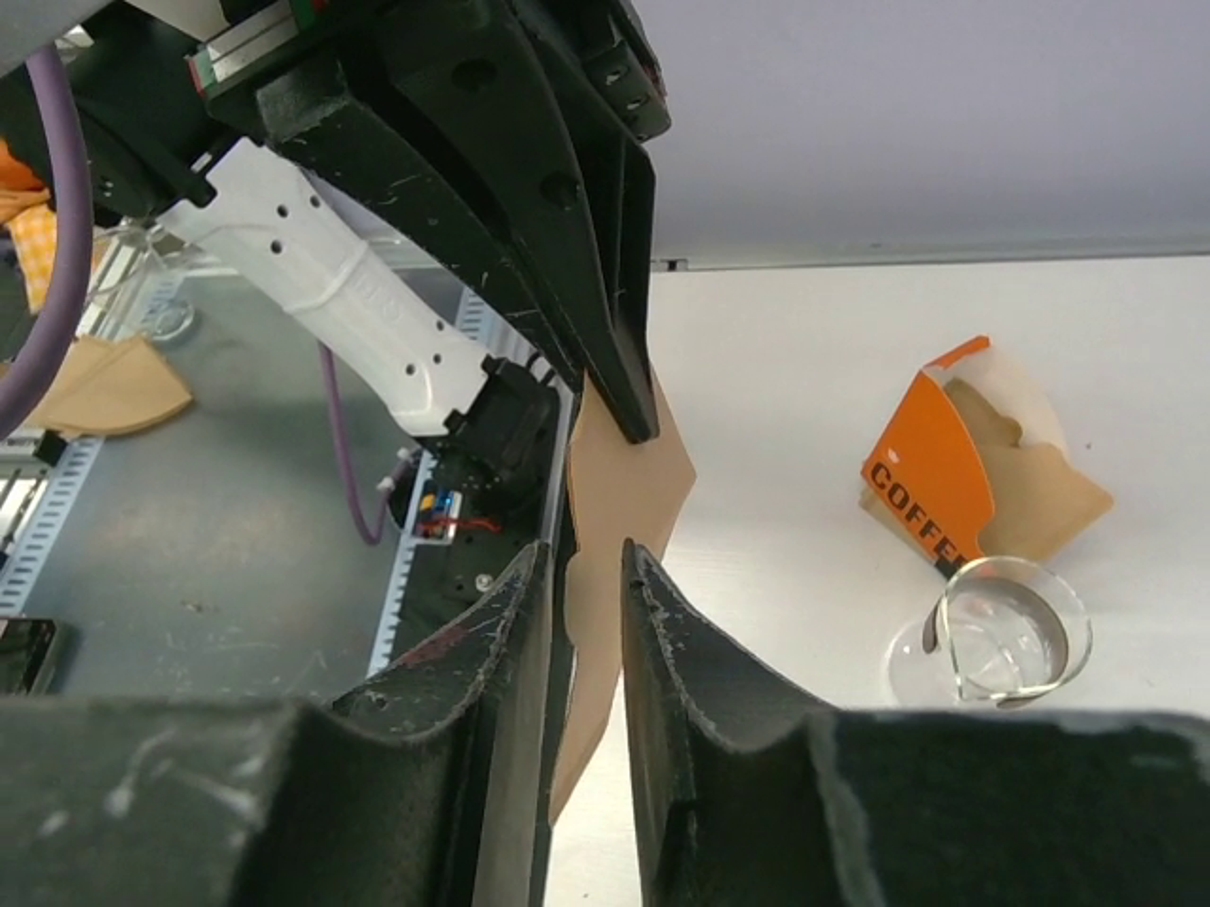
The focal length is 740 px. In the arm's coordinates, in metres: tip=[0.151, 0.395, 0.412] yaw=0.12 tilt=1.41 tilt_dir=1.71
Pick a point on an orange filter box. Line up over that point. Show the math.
Orange filter box: at (968, 473)
Going straight down, the gripper lands at: (606, 614)
Gap right in the image ≈ 0.197 m
Gap up in the image ≈ 0.167 m
Image right, in the arm's axes = (cos(yaw), sin(yaw)) = (cos(0.12), sin(0.12)) = (0.993, 0.120)
Image up, in the arm's axes = (-sin(yaw), cos(yaw)) = (-0.120, 0.993)
Move = gap right × image right + gap up × image up = 0.197 × (0.993, 0.120) + 0.167 × (-0.120, 0.993) = (0.176, 0.189) m
New position = tip + move = (0.151, 0.395) + (0.176, 0.189) = (0.327, 0.584) m
Length of the move = √(0.176² + 0.189²) = 0.258 m
Lined up to begin with (within 0.02 m)? 0.258 ≥ 0.02, so no
